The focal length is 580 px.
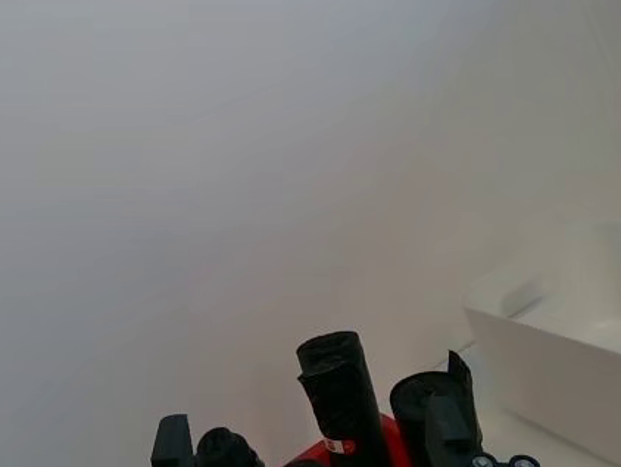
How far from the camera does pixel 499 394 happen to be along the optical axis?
0.540 metres

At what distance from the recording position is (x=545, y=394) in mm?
479

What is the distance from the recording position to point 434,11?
0.610 m

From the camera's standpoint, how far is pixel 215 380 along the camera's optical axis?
0.523 m

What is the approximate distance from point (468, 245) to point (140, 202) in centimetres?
37.1

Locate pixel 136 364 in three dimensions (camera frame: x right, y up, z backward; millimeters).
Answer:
(-148, -111, -486)

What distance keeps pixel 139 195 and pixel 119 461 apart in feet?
0.745

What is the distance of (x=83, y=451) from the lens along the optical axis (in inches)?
18.45

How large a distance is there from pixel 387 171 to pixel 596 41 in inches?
13.94

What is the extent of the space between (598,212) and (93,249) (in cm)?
62.8

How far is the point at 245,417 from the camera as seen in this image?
21.31 inches

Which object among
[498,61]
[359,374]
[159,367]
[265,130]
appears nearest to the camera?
[359,374]

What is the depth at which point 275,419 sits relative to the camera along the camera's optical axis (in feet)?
1.830

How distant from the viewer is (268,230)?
53.7cm

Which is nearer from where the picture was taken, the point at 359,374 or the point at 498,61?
the point at 359,374

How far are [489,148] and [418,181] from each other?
0.351 feet

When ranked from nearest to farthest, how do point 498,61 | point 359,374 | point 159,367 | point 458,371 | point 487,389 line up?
point 458,371, point 359,374, point 159,367, point 487,389, point 498,61

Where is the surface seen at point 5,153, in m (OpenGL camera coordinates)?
(-0.230, 0.060, -0.425)

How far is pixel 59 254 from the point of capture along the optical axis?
44.9 cm

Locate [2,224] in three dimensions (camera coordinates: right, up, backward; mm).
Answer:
(-233, 7, -427)

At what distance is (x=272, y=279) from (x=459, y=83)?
299 mm

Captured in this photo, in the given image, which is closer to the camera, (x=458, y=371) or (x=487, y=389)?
(x=458, y=371)
